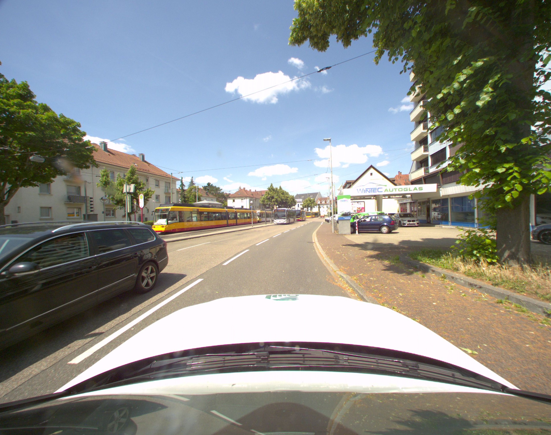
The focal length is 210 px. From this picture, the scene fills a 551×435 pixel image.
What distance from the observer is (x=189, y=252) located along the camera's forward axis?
9104mm

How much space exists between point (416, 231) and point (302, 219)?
1688 inches

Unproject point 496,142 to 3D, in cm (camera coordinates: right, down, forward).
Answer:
(392, -132, 372)

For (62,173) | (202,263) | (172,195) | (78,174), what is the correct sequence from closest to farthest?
(202,263) < (62,173) < (78,174) < (172,195)

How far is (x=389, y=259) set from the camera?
21.9 feet

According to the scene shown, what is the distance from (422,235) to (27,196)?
38902 mm

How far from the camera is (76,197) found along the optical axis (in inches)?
1068

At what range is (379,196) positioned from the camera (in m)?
25.9

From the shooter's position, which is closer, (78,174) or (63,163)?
(63,163)

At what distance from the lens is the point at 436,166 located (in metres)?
4.97

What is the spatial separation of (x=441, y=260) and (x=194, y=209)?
25.0 metres

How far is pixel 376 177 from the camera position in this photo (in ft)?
161

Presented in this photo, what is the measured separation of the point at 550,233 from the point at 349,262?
9.23 metres

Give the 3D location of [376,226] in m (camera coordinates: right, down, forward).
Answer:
(7.37, 0.80, 15.67)

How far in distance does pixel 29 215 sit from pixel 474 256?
37660mm

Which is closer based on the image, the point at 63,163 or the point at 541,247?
the point at 541,247

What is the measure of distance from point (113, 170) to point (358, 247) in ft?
127

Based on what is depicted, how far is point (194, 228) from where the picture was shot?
2508cm

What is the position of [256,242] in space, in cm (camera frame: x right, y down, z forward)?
(-135, 156, 1241)

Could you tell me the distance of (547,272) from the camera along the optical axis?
370cm

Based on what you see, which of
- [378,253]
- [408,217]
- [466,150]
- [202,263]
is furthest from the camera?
[408,217]

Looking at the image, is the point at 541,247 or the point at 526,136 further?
the point at 541,247

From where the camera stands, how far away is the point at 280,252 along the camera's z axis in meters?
9.08
